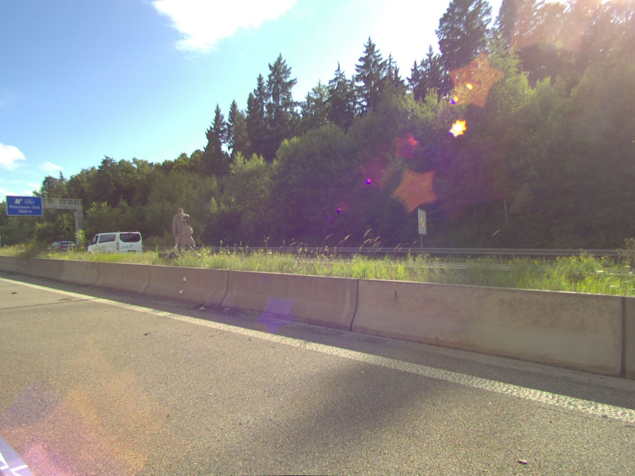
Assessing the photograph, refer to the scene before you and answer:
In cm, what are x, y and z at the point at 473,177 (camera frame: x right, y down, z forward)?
(995, -380, 2581)

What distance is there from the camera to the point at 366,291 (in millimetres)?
6573

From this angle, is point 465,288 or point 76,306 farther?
point 76,306

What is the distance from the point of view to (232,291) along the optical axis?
28.6ft

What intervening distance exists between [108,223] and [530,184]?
64.8 meters

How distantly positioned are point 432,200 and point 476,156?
13.9ft

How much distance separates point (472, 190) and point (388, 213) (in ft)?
20.5

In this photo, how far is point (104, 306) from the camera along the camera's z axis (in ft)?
29.9

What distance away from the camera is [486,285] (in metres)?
5.84

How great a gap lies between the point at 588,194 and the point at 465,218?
7442mm

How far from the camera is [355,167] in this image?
30.7 m

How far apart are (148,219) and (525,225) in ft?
157

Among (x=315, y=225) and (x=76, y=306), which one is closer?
(x=76, y=306)

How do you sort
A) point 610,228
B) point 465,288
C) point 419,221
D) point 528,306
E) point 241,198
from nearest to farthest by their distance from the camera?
1. point 528,306
2. point 465,288
3. point 610,228
4. point 419,221
5. point 241,198

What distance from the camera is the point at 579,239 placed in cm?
2320

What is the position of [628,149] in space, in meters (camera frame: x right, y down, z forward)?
(15.84, -4.39, 20.87)

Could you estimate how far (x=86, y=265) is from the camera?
14.0 metres

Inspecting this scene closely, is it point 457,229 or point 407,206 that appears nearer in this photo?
point 457,229

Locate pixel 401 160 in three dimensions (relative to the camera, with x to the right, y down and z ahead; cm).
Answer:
(628, -569, 3021)

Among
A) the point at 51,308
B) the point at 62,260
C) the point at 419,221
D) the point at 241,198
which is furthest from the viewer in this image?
the point at 241,198

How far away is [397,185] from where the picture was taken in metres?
28.0

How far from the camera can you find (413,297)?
6.04 metres

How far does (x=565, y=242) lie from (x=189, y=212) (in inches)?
844
